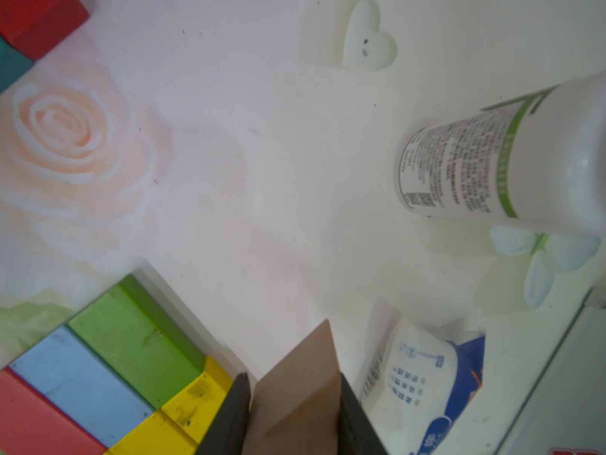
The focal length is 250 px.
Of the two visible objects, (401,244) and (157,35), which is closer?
(157,35)

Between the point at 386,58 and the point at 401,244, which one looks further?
the point at 401,244

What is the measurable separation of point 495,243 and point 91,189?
25.9 cm

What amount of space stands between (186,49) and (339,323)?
168 millimetres

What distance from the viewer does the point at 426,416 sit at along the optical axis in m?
0.148

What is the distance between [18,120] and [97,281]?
0.076m

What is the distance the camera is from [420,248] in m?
0.178

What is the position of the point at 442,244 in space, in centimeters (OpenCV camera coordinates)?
(9.6, 1.1, 18.3)

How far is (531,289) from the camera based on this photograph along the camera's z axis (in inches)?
8.39

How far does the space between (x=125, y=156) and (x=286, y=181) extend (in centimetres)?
8.3

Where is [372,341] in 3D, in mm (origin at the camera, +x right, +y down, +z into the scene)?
(47, 73, 177)

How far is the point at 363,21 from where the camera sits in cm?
14.7

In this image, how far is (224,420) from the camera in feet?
0.221

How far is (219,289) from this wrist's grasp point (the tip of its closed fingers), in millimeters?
71

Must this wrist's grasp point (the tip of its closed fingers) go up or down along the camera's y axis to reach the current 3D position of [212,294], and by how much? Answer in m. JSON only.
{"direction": "up", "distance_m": 0.018}

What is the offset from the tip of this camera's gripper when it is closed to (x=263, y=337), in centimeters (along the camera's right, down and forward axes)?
(-2.0, 1.0, 6.3)

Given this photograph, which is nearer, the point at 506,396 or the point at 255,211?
the point at 255,211

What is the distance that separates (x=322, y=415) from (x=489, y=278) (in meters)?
0.185

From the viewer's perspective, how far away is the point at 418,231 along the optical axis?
17.6 cm

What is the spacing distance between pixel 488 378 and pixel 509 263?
0.092m

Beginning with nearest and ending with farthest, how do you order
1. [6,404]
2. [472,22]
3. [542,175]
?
1. [542,175]
2. [6,404]
3. [472,22]

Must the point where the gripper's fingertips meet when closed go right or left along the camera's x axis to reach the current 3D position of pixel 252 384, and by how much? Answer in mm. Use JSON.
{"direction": "left", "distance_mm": 28}

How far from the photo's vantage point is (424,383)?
14.6 cm

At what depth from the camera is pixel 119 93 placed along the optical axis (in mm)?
119

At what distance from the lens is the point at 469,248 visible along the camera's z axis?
0.190 meters

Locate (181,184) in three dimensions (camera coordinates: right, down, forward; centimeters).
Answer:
(-6.4, -2.1, 13.2)

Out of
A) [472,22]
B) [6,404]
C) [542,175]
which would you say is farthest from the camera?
[472,22]
